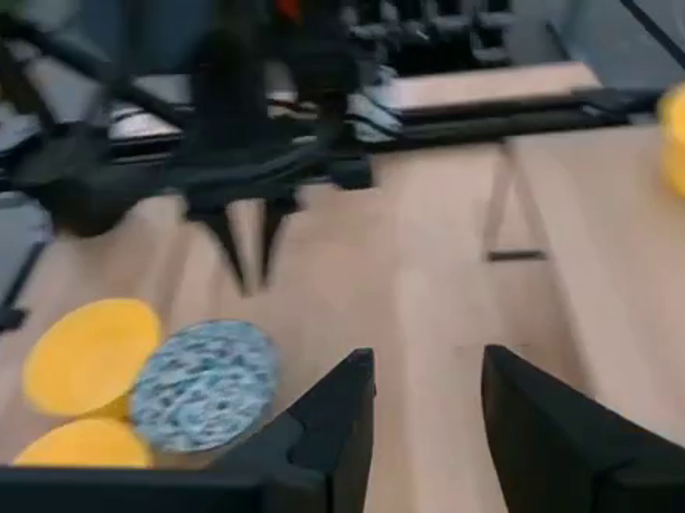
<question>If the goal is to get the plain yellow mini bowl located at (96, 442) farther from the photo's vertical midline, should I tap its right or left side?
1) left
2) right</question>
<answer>2</answer>
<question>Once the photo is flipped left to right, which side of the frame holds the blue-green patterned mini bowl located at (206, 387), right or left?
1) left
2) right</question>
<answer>2</answer>
